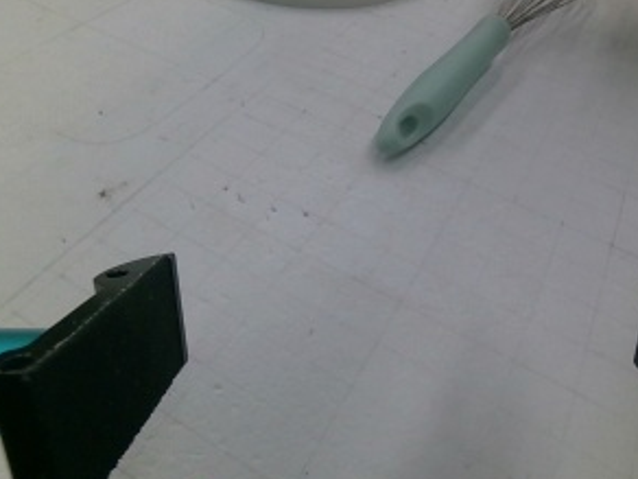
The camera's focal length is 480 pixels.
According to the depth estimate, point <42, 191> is 21.8 cm from the camera.
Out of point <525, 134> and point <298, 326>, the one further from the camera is point <525, 134>.
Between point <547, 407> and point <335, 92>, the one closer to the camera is point <547, 407>.
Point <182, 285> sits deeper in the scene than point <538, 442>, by 3.7 cm.
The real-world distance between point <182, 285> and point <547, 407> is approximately 14.4 cm.
